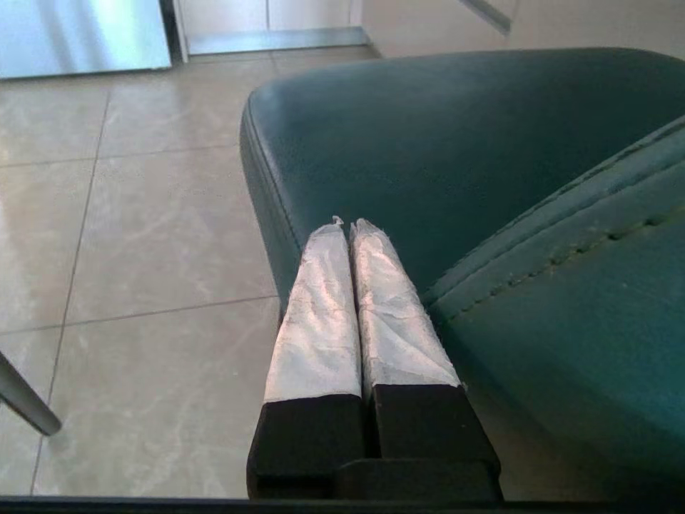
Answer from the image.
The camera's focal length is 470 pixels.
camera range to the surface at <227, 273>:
1.04 meters
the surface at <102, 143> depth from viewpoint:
1.36 meters
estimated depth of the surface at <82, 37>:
1.51 meters
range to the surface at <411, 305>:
0.10 meters
